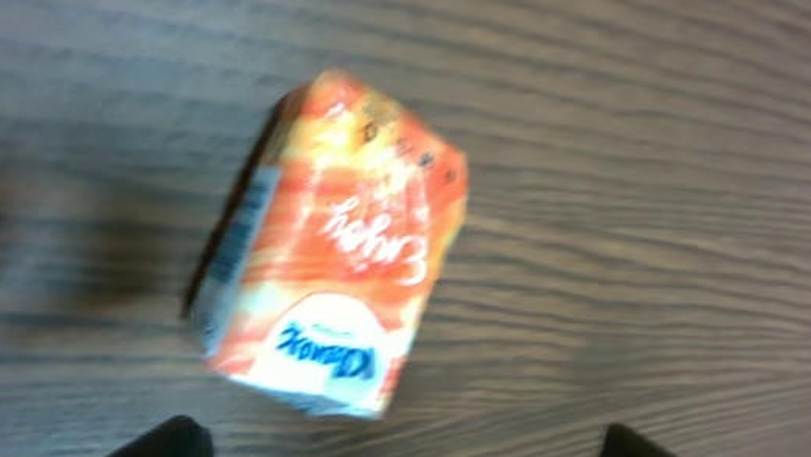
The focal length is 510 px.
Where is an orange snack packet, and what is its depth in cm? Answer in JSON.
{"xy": [348, 215], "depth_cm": 12.3}
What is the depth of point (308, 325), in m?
0.122
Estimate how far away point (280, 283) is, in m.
0.117
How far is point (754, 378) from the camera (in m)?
0.274
